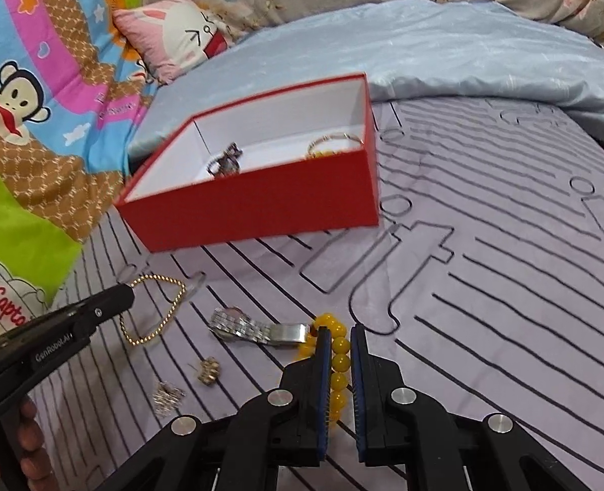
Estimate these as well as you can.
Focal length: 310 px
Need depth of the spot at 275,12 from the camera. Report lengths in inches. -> The depth is 36.6 inches.
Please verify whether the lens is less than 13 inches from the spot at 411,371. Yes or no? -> yes
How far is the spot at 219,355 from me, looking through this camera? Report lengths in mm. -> Roughly 196 millimetres.
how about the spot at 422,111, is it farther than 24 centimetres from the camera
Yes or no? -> yes
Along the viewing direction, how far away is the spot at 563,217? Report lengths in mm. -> Close to 176 millimetres.
